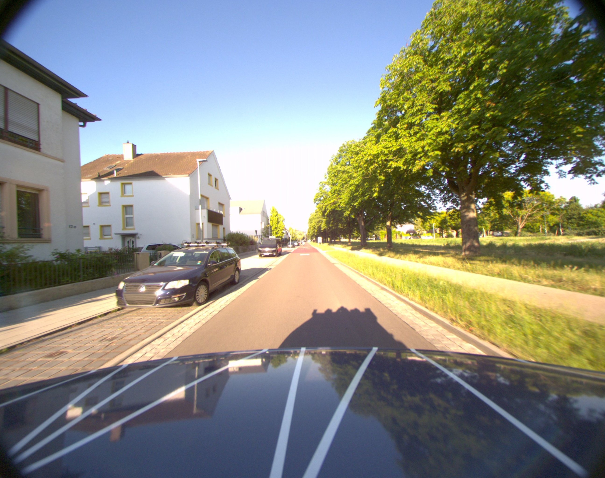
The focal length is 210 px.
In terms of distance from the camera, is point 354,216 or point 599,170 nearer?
point 599,170

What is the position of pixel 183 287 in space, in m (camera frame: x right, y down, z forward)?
(-2.74, 1.05, 4.85)

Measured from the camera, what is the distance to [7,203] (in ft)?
21.2

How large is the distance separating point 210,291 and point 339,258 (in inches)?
406

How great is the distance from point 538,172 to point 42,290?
21063 mm

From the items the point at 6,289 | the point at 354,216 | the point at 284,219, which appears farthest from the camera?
the point at 284,219

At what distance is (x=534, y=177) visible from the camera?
9356mm

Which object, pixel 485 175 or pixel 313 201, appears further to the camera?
pixel 313 201

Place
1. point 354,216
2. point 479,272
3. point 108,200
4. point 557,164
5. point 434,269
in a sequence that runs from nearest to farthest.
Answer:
1. point 479,272
2. point 434,269
3. point 557,164
4. point 108,200
5. point 354,216

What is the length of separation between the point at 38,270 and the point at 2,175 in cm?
330

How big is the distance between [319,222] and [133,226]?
47.0m

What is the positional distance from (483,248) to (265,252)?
16.5 m

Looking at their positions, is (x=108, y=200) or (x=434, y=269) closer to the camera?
(x=434, y=269)

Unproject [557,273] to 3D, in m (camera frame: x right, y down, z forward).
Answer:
(6.72, 0.85, 5.63)

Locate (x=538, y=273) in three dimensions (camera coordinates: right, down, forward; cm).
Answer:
(654, 90, 591)

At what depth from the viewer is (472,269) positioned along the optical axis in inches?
288

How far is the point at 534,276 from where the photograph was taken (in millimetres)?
5840

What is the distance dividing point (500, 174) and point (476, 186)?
1.19 meters

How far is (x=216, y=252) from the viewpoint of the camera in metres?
7.04

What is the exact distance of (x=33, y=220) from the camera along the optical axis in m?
7.22

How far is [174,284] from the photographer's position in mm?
4743

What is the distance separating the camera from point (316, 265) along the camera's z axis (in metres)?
11.5

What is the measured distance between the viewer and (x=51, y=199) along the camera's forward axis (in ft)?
25.0
